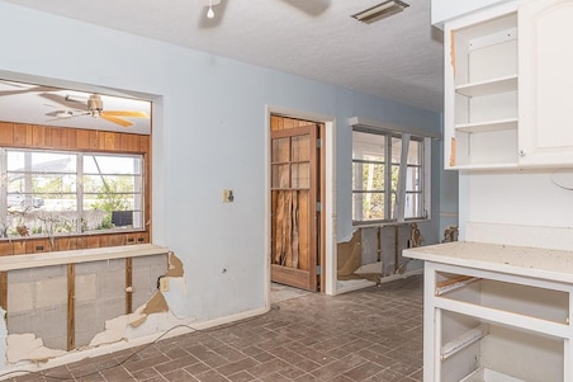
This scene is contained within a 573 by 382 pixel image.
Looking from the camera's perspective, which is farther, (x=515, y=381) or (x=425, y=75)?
(x=425, y=75)

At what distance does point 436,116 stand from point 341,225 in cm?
289

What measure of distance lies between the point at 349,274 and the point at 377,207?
3.73 ft

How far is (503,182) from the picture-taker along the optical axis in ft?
7.86

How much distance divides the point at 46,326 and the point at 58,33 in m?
2.15

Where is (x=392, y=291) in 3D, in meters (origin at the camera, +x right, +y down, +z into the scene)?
(1.34, 1.27, 5.03)

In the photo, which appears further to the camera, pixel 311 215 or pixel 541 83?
pixel 311 215

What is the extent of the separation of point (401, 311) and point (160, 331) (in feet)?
8.02

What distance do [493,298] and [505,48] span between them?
148 centimetres

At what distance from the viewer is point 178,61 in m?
3.45

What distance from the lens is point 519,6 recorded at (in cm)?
206

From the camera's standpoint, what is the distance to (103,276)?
3.06 m

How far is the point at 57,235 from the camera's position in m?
6.90

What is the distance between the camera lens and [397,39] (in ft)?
11.1

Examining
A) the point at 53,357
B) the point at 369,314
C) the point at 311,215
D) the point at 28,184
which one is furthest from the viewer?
the point at 28,184

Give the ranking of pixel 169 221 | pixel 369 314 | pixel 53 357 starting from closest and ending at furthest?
1. pixel 53 357
2. pixel 169 221
3. pixel 369 314

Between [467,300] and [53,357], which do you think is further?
[53,357]

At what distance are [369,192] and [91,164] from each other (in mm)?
5361

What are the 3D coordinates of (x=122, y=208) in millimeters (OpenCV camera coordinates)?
(-3362, 364, 7866)

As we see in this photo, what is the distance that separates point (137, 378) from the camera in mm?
2616

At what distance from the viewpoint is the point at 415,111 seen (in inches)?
239

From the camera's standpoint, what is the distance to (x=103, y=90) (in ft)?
10.3

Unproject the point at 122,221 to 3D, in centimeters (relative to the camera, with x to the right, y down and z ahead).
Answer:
(-333, 62, 779)
